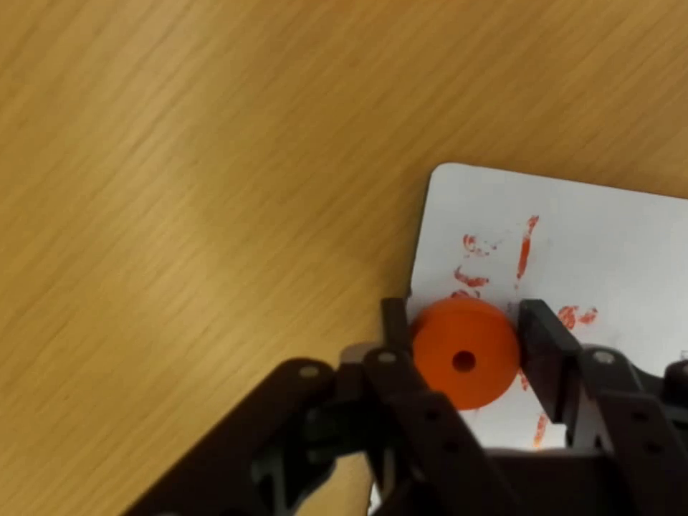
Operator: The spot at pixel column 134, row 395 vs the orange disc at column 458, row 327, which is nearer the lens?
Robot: The orange disc at column 458, row 327.
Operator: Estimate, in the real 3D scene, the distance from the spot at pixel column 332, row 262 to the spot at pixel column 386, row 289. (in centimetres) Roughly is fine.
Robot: 2 centimetres.
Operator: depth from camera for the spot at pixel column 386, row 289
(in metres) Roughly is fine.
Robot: 0.18 metres.
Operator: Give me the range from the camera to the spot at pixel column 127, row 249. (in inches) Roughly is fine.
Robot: 7 inches.
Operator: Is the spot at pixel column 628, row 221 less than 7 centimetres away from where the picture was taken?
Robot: No.
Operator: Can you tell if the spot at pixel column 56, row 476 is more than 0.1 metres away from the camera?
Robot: Yes.
